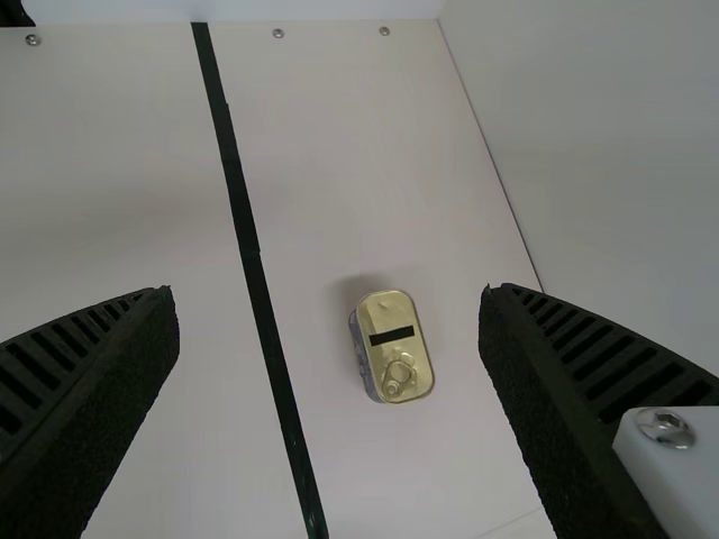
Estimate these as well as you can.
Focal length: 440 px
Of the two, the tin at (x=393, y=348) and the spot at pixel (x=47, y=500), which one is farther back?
The tin at (x=393, y=348).
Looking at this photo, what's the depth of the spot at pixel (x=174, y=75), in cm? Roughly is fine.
Approximately 48 cm.
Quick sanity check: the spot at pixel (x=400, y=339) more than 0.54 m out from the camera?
Nope.
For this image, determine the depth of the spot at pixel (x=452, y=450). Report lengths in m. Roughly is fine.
Approximately 0.42 m.
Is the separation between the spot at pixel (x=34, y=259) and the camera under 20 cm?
Nope.
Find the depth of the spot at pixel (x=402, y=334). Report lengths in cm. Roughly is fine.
Approximately 40 cm.
